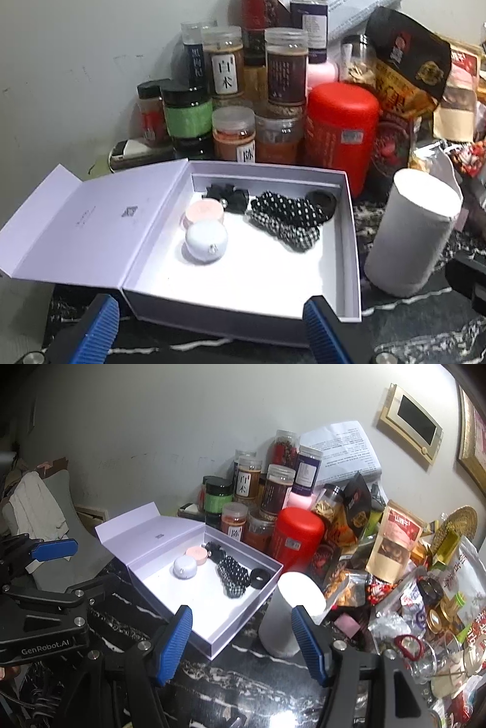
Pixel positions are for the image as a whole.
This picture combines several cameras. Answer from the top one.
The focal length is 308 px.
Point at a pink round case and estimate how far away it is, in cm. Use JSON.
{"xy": [204, 212], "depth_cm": 40.3}
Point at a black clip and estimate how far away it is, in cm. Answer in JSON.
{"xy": [227, 196], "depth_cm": 41.9}
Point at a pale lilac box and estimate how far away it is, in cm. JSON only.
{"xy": [352, 244], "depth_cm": 30.4}
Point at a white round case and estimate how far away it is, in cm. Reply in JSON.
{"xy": [205, 243], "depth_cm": 35.0}
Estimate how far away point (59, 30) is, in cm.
40.7
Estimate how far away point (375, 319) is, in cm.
29.2
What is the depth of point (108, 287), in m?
0.284
